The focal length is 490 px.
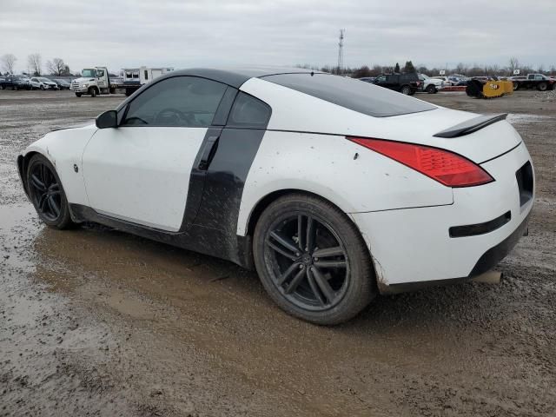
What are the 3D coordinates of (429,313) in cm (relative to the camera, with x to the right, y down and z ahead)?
(90, 62, 290)

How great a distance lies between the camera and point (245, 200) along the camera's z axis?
9.32 ft

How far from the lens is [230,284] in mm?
3342

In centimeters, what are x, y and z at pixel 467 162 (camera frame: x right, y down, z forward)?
(91, -22, 234)

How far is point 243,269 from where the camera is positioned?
11.8 feet

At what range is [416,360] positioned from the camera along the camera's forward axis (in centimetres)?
243

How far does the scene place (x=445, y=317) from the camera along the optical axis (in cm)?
284

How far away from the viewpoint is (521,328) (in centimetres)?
269

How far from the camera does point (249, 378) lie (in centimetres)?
230

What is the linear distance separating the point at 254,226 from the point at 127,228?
1202mm

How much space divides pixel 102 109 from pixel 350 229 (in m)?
20.8

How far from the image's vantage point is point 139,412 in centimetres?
206

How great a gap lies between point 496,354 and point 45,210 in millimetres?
3913

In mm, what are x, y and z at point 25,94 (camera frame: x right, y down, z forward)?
(-22392, -10136, 43188)

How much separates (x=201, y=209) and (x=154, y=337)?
835mm

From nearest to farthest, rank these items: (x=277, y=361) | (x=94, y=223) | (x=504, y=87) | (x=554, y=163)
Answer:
(x=277, y=361) → (x=94, y=223) → (x=554, y=163) → (x=504, y=87)

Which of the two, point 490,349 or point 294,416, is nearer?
point 294,416

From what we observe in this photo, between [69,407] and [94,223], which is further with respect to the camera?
[94,223]

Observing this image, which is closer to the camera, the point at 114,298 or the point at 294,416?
the point at 294,416

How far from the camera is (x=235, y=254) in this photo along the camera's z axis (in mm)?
3037

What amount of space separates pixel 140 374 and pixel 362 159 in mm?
1505

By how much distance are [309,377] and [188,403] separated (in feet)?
1.89

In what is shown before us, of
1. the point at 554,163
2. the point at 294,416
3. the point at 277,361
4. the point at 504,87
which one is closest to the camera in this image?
the point at 294,416
